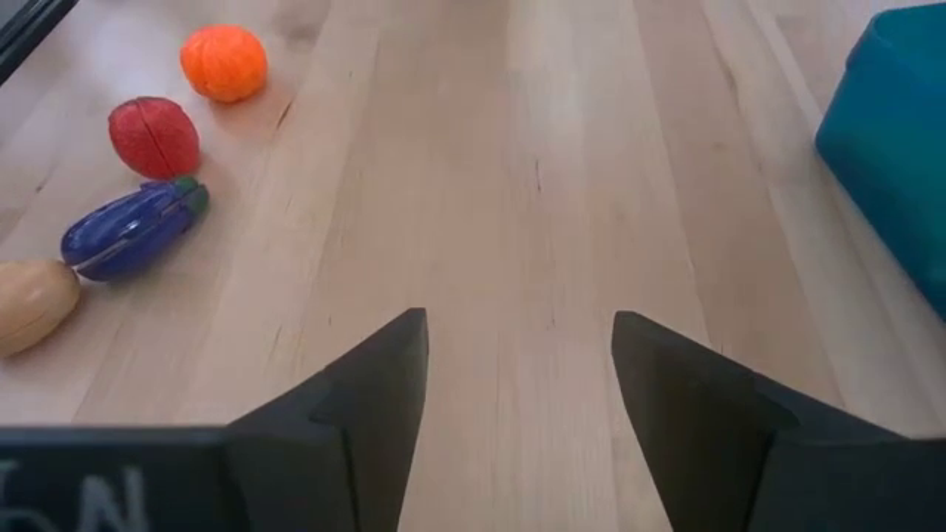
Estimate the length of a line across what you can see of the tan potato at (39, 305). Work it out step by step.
True size ≈ 3.8 cm
Edge pixels: (39, 260), (39, 340)
Size in pixels = 340 - 260 = 80 px
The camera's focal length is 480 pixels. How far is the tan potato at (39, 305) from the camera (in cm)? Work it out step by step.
Distance from the camera = focal length × true size / size in pixels = 480 × 3.8 / 80 = 22.8 cm
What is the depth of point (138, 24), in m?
0.392
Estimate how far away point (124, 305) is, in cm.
24.4
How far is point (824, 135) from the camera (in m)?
0.260
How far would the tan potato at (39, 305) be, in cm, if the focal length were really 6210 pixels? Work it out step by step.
Distance from the camera = focal length × true size / size in pixels = 6210 × 3.8 / 80 = 295.0 cm
